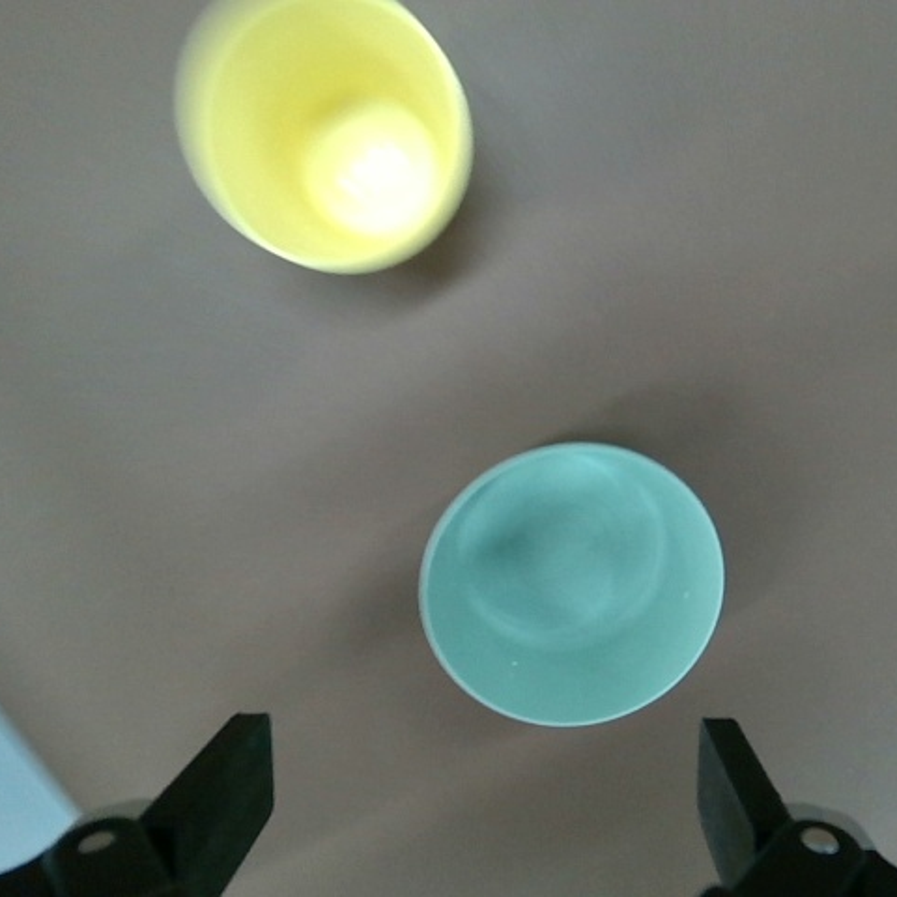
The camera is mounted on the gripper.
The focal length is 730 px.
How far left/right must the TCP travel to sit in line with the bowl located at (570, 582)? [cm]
right by 2.6
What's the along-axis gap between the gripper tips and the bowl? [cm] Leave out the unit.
15.8
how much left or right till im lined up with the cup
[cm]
left by 6.2
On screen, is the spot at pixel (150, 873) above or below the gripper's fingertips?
below
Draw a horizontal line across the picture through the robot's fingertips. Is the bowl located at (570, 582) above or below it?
above
